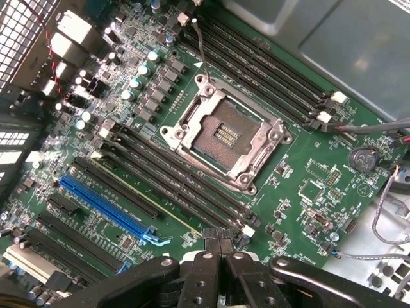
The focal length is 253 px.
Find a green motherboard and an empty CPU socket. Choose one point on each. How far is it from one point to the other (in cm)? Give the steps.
Green motherboard: pixel (301, 186), depth ≈ 22.7 cm
Empty CPU socket: pixel (224, 135), depth ≈ 22.4 cm
Difference in the image plane ≈ 8.3 cm
Depth difference = 22.7 − 22.4 = 0.3 cm
Straight-line distance = √(difference in the image plane² + depth difference²) = √(8.3² + 0.3²) = 8.3 cm
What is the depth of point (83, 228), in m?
0.234
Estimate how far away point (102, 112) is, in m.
0.228
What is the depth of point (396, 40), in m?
0.144
